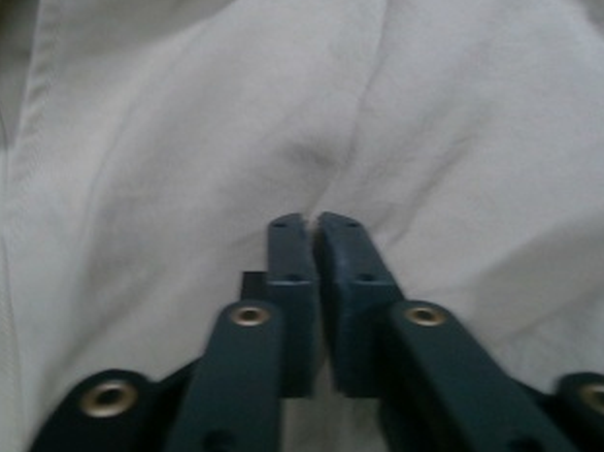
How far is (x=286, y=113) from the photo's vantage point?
0.395 feet

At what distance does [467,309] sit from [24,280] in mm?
105

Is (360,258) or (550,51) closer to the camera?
(360,258)

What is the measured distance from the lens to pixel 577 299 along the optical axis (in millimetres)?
100

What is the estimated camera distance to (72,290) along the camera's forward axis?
9.8 centimetres

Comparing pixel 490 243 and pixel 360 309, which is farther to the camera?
pixel 490 243

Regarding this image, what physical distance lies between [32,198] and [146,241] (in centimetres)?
3.6

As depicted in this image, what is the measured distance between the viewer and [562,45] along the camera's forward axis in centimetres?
12.7

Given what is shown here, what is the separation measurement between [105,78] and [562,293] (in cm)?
14.2

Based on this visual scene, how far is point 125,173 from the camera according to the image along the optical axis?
0.367 ft

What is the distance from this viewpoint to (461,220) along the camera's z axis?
0.105 metres

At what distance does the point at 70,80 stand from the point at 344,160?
0.092 meters

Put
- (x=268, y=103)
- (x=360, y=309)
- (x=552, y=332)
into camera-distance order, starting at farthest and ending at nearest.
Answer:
1. (x=268, y=103)
2. (x=552, y=332)
3. (x=360, y=309)

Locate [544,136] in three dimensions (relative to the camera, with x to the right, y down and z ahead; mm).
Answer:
(63, -23, 114)

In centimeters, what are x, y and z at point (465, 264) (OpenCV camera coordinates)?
(3.8, 0.9, 10.1)

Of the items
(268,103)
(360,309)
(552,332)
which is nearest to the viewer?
(360,309)

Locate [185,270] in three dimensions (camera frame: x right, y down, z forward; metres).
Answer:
(-0.030, 0.011, 0.105)

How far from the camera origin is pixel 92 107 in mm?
127

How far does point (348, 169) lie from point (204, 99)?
49 mm

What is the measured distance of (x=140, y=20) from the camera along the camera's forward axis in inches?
5.47

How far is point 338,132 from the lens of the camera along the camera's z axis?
0.386 ft

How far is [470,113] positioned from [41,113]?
12.7 centimetres

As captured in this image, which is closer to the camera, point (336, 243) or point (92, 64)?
point (336, 243)
